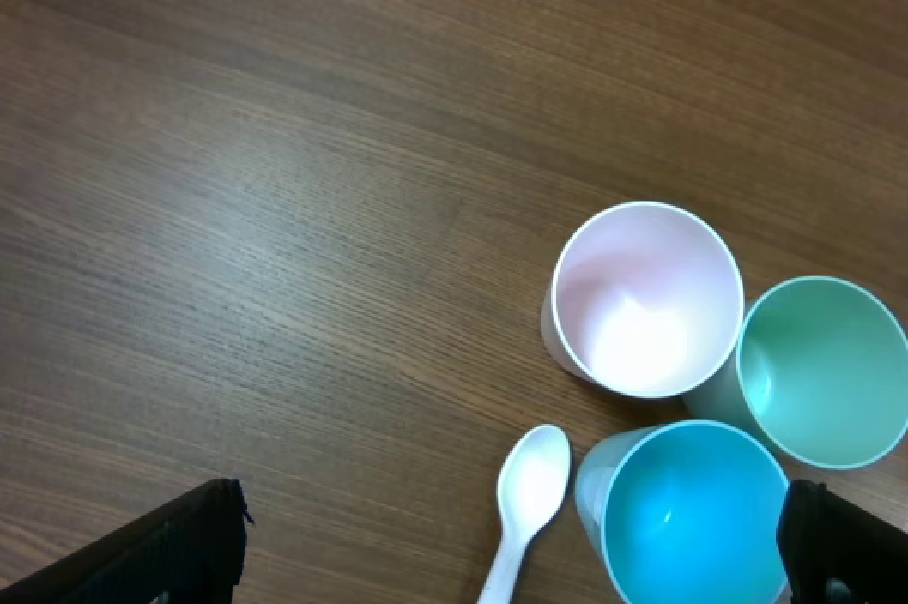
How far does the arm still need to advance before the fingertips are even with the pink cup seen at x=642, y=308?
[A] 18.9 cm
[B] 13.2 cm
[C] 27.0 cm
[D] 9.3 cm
A
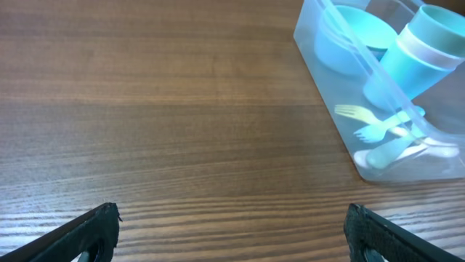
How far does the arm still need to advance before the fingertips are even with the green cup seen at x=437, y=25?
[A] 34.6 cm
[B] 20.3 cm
B
